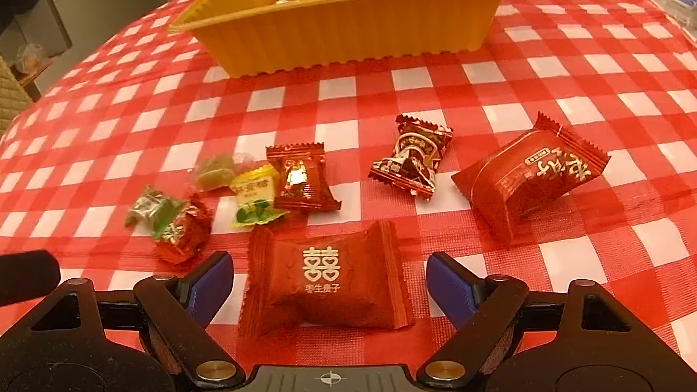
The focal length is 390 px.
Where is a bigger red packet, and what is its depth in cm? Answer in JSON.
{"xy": [531, 181], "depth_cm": 15.4}
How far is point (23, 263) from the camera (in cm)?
11.3
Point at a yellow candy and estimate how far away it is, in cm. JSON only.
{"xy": [253, 195], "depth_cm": 20.3}
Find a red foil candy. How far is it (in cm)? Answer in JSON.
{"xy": [299, 179], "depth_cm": 19.6}
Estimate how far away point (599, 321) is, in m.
0.070
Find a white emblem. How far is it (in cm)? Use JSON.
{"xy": [321, 264], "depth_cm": 14.6}
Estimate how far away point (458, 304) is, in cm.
10.4
